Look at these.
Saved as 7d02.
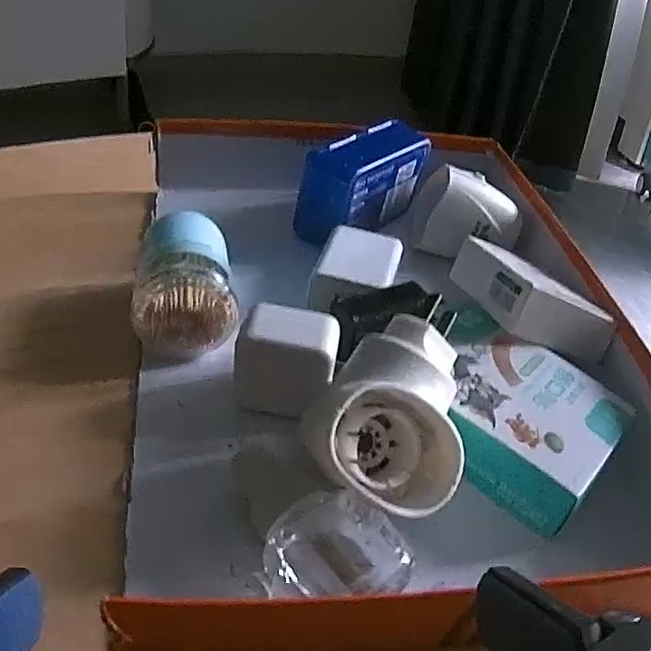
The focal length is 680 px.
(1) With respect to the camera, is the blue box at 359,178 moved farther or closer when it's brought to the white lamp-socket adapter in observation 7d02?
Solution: closer
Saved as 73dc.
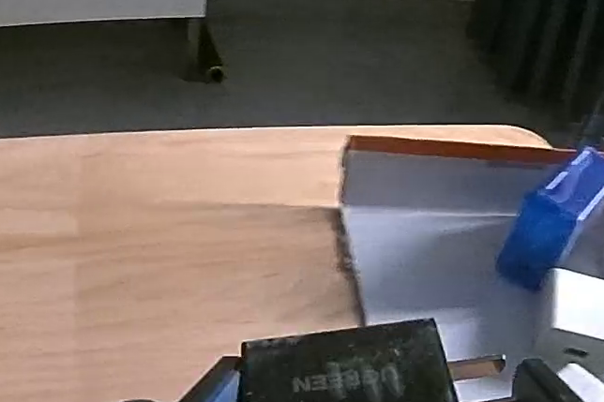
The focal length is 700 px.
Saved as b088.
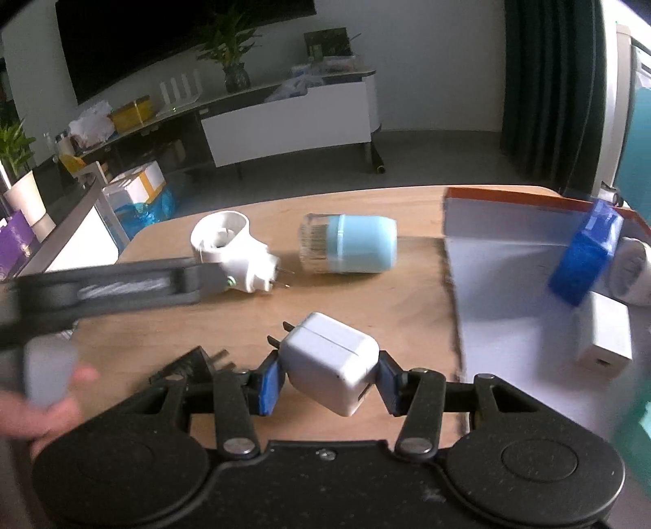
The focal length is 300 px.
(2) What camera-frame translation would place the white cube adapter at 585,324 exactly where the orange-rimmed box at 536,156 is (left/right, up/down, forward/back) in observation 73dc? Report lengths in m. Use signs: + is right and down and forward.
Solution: -0.003, -0.092, 0.102
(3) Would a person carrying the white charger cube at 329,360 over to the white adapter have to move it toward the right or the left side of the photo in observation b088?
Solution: left
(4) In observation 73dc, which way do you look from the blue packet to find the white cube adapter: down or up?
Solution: down
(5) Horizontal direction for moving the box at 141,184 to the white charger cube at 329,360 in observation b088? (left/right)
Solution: right
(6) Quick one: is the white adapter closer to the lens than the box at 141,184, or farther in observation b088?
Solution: closer
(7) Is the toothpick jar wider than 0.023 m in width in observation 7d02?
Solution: yes
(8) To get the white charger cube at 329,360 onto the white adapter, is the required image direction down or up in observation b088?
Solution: up
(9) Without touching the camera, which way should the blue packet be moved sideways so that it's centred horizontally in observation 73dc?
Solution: left
